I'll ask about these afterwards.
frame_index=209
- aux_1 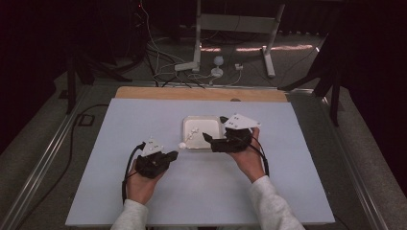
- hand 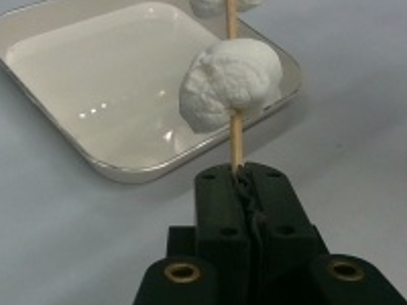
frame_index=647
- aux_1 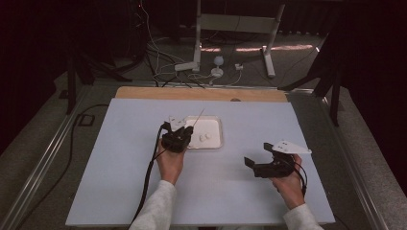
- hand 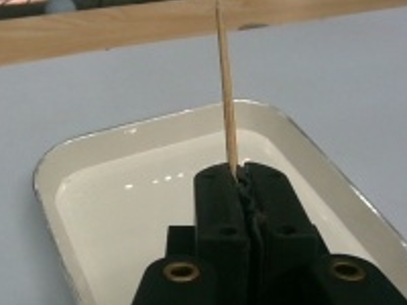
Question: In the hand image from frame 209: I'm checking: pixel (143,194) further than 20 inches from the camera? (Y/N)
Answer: N

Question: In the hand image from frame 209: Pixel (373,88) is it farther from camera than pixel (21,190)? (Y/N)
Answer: Y

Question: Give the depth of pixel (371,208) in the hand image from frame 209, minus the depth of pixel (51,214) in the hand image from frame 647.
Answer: 1.3 inches

